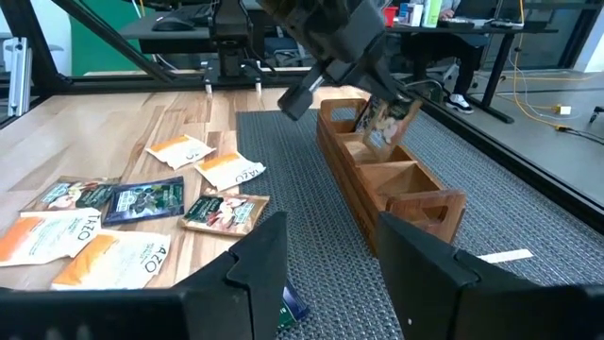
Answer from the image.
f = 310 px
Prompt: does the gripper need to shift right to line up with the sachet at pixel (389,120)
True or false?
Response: True

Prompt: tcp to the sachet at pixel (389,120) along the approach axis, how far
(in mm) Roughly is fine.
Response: 240

